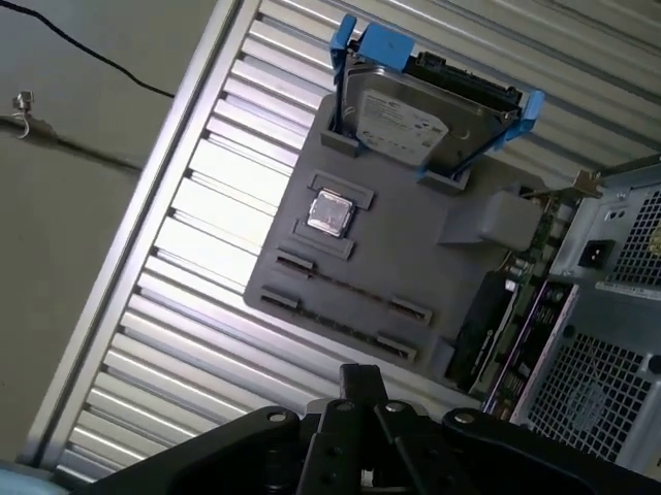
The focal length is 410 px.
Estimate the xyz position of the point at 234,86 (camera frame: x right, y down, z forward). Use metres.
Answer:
(-0.088, -0.153, 0.374)

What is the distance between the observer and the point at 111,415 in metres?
0.378

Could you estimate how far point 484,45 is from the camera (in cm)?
37.2

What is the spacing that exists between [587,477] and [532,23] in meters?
0.410

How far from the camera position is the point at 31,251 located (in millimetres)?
1200

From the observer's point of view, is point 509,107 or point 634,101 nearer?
point 509,107

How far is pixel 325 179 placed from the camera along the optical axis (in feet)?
1.182

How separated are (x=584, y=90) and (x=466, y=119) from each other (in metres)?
0.218

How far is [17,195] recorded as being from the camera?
1199 mm

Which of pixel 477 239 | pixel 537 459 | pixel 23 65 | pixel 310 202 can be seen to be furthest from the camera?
pixel 23 65

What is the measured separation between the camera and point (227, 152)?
1.228 ft

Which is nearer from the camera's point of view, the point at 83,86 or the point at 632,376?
the point at 632,376

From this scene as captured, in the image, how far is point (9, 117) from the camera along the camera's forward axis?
1.429 ft

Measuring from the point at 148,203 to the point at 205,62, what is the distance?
0.140 meters

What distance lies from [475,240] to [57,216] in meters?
1.308

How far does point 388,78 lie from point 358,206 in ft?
0.479

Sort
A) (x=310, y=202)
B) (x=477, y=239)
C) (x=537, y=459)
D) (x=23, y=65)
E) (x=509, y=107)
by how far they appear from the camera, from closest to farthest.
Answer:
(x=537, y=459) < (x=509, y=107) < (x=477, y=239) < (x=310, y=202) < (x=23, y=65)

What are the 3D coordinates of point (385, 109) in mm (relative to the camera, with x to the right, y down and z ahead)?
(36, -93, 266)

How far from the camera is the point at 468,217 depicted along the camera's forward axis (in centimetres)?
28.8

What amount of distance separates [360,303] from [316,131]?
0.525 feet

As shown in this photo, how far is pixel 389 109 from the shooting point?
0.863ft

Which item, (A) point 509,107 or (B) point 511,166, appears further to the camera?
(B) point 511,166

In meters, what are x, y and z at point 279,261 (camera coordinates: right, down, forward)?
(-0.044, 0.008, 0.349)
